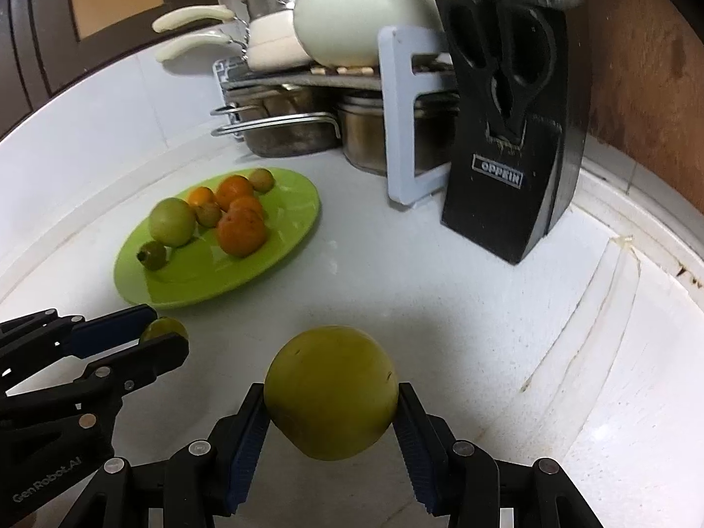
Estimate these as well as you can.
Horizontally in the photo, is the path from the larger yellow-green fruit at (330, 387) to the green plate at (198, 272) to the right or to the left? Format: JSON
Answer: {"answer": "left"}
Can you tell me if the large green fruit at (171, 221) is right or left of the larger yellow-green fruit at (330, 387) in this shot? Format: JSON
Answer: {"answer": "left"}
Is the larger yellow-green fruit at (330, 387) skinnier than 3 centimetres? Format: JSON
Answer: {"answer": false}
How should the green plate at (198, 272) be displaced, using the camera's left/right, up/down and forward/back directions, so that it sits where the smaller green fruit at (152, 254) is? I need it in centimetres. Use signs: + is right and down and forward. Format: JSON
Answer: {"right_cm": -5.1, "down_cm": -1.9, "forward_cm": -0.1}
